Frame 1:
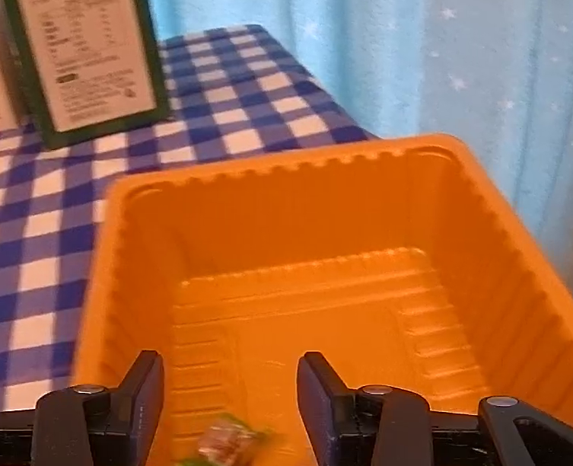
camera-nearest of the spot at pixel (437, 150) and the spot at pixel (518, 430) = the spot at pixel (518, 430)
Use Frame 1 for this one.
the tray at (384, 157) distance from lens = 34 centimetres
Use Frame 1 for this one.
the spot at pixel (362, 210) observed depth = 35 centimetres
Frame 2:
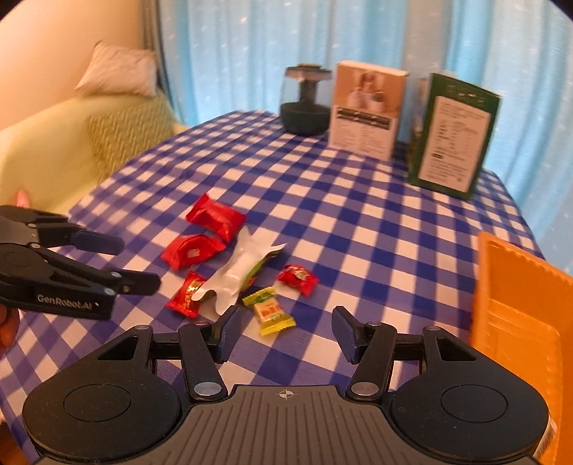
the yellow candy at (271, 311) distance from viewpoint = 23 centimetres
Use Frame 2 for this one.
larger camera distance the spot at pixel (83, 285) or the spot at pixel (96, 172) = the spot at pixel (96, 172)
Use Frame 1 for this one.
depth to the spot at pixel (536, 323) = 24 centimetres
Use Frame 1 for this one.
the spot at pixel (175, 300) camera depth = 34 centimetres
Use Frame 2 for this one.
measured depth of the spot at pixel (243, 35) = 79 centimetres
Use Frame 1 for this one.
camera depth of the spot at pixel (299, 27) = 82 centimetres
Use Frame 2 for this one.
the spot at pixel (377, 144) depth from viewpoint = 49 centimetres
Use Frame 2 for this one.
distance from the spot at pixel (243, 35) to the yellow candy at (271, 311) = 105 centimetres
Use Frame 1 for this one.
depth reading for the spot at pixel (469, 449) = 9 centimetres
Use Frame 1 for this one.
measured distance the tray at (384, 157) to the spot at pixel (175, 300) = 15 centimetres
